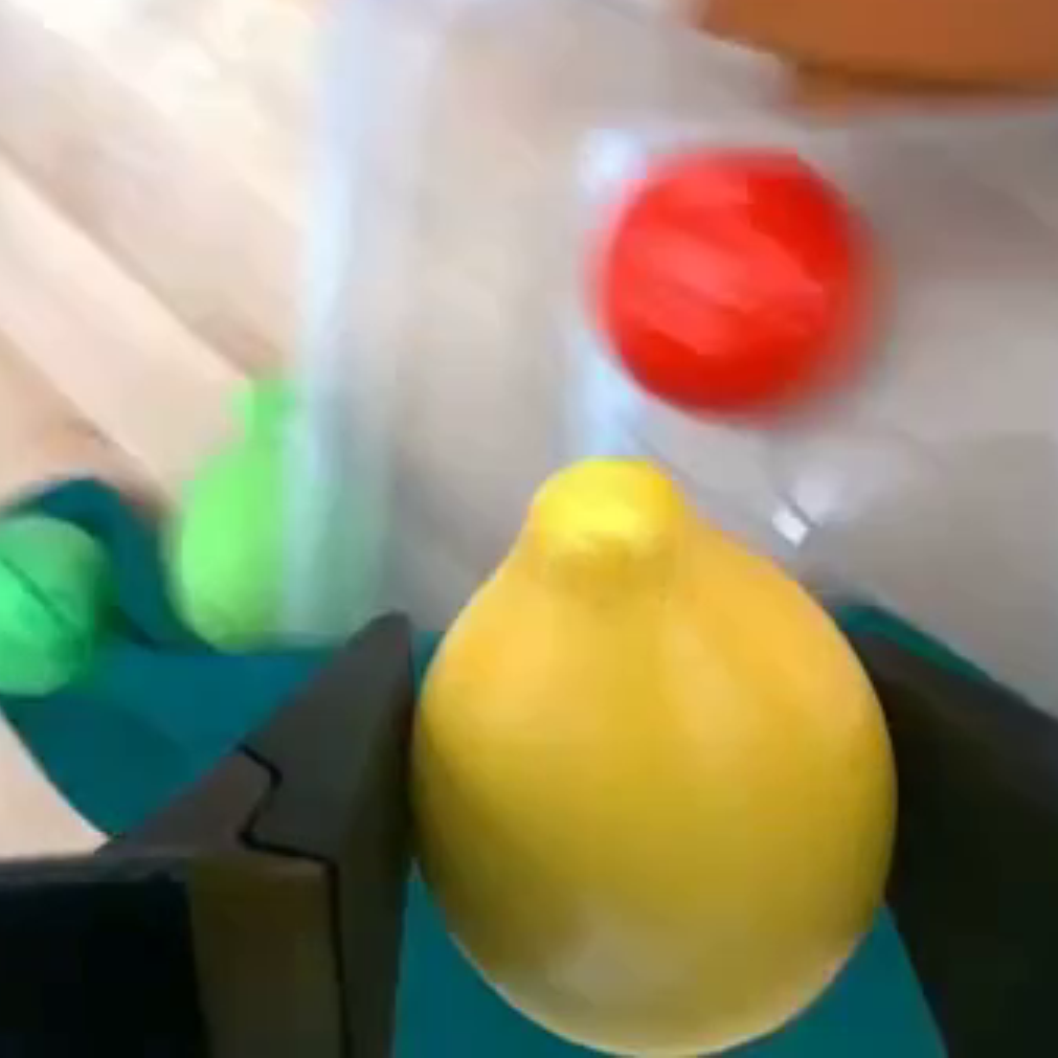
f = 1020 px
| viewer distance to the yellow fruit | 3 inches |
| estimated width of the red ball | 2 inches |
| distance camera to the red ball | 8 inches |
